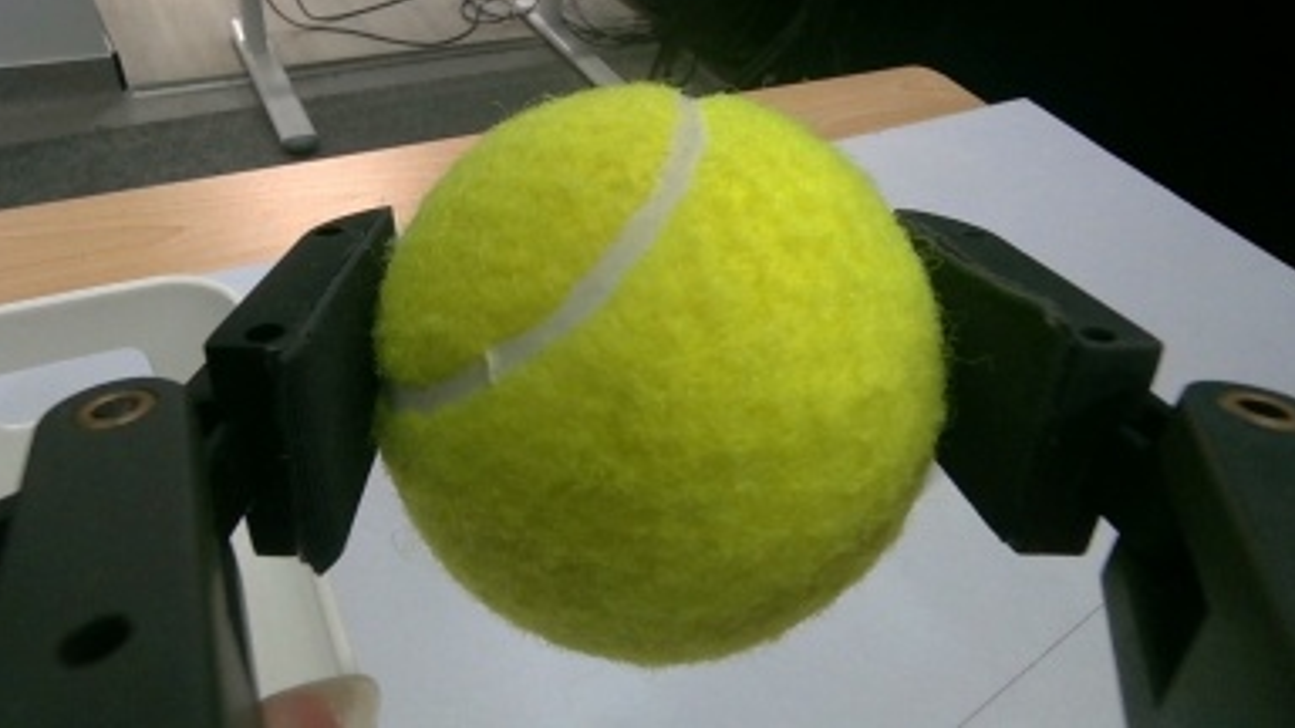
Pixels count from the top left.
Measured side to side, is the fuzzy yellow tennis ball larger than 16 cm? Reply YES or NO. NO
